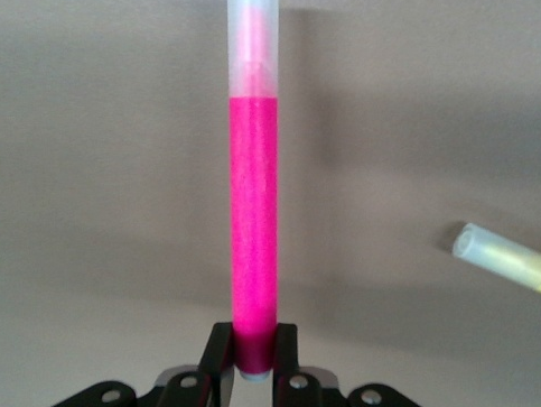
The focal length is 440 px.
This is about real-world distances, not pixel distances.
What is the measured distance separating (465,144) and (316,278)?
86 mm

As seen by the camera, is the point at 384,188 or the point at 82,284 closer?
the point at 384,188

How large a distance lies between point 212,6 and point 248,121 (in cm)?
6.3

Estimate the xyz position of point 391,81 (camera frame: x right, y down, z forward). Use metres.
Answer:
(0.046, -0.047, 0.163)

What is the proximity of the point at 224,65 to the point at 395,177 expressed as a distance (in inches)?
3.25

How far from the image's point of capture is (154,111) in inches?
7.14

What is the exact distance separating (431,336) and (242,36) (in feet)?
0.522

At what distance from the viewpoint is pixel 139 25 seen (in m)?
0.169

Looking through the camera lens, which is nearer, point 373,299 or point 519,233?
point 519,233

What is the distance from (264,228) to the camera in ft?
0.445

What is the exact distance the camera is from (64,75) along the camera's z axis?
0.594ft

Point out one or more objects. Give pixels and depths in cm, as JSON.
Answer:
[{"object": "magenta pen", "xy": [254, 169], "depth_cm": 13.1}]

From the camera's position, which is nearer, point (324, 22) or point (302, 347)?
point (324, 22)

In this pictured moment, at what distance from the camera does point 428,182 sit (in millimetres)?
176

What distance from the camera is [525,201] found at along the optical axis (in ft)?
0.566

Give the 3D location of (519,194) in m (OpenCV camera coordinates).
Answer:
(0.101, -0.004, 0.172)

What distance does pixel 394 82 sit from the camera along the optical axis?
16.3 centimetres

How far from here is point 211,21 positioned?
16.5cm
